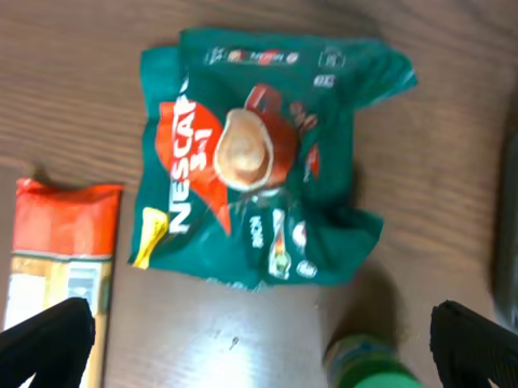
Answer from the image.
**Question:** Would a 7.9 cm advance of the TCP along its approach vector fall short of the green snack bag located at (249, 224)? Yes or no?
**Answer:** Yes.

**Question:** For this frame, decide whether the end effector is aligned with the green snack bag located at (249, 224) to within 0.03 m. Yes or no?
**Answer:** No.

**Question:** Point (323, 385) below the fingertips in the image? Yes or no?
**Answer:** Yes.

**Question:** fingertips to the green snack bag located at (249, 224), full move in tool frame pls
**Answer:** Left 0.7 cm, down 5.5 cm and forward 14.0 cm.

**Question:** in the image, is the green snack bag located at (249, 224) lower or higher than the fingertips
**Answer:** Higher.

